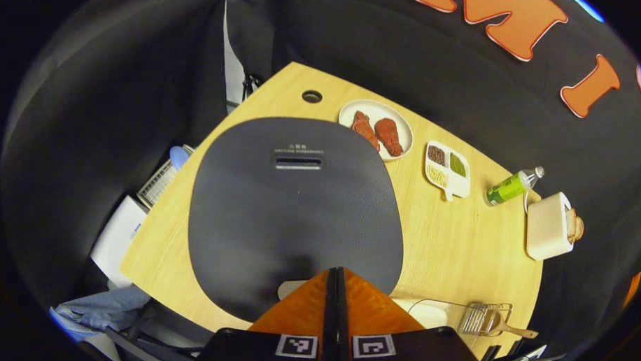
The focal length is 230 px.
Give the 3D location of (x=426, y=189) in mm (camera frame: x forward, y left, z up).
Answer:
(484, -249, -24)

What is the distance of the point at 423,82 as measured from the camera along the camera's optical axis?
0.555m

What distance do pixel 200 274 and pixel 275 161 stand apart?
14.4cm

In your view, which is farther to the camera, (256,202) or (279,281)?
(256,202)

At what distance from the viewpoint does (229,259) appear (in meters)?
0.170

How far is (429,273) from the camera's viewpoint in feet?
1.230

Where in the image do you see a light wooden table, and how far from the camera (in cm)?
(444, 240), 42.2 cm

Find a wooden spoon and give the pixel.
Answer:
(513, 329)

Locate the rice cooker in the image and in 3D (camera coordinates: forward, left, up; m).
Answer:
(295, 208), at (0.207, 0.023, -0.030)

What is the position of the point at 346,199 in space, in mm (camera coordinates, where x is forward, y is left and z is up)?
(222, -26, -21)

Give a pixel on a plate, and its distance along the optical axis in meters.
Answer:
(376, 128), 0.547 meters

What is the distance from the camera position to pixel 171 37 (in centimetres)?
44.8

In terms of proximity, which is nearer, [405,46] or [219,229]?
[219,229]

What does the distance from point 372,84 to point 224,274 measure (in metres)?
0.715

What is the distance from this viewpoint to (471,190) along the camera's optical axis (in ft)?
1.719

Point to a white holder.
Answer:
(549,226)

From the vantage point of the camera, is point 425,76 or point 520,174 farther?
point 425,76

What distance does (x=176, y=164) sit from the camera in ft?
2.969

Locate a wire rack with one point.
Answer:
(483,318)

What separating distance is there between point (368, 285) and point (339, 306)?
32 millimetres

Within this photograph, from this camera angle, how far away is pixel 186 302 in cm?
26.9

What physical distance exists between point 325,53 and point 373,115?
12.22 inches

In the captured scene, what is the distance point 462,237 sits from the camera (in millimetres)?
436
